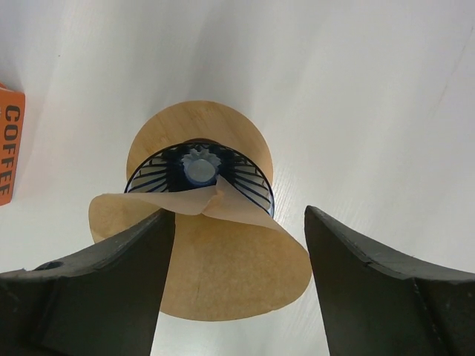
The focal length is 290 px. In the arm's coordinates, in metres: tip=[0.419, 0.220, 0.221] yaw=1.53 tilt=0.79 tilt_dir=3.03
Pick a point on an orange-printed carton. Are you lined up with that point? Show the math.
Orange-printed carton: at (12, 100)
Where the gripper would land if it went straight down: (238, 212)
Error right in the picture ≈ -0.224 m
Error up in the picture ≈ 0.083 m
Picture right, in the arm's axes = (cos(yaw), sin(yaw)) = (cos(1.53), sin(1.53)) = (0.041, 0.999)
Picture up, in the arm's axes = (-sin(yaw), cos(yaw)) = (-0.999, 0.041)
Move = error right × picture right + error up × picture up = -0.224 × (0.041, 0.999) + 0.083 × (-0.999, 0.041) = (-0.092, -0.220) m
Target = tip + move = (0.419, 0.220) + (-0.092, -0.220) = (0.327, 0.000) m
Distance to move = √((-0.092)² + (-0.220)²) = 0.238 m
Lined up (within 0.02 m)? 0.238 ≥ 0.02, so no
